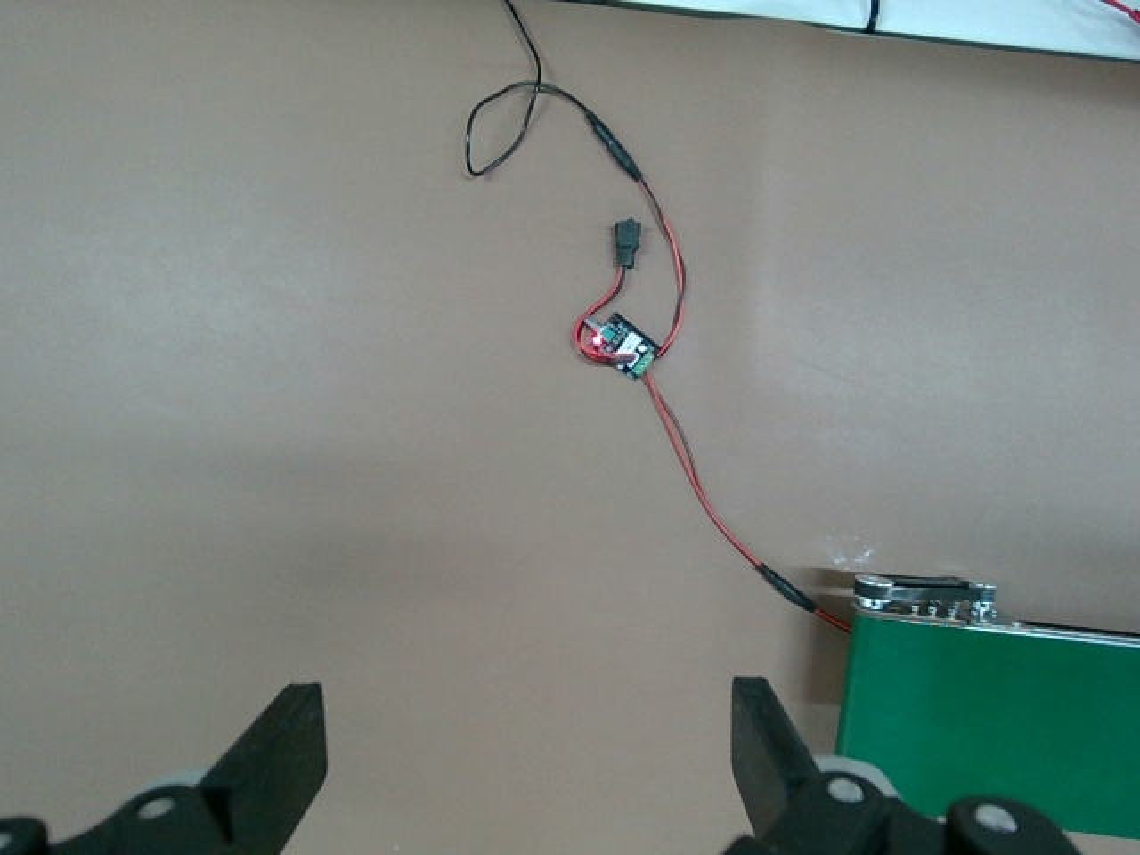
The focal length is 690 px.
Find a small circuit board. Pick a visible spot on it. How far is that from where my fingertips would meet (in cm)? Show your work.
Where the fingertips would meet: at (532, 696), depth: about 16.4 cm
Small circuit board: at (618, 339), depth: about 56.4 cm
Ahead = object depth - fingertip depth = 56.4 - 16.4 = 40.0 cm
Right of the fingertips: about 4.6 cm
Down from the fingertips: about -14.1 cm
Total distance = sqrt(ahead^2 + right^2 + down^2) = sqrt(40.0^2 + 4.6^2 + (-14.1)^2) = 42.7 cm
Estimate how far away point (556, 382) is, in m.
0.58
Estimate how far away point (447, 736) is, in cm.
59.8
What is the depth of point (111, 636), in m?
0.60
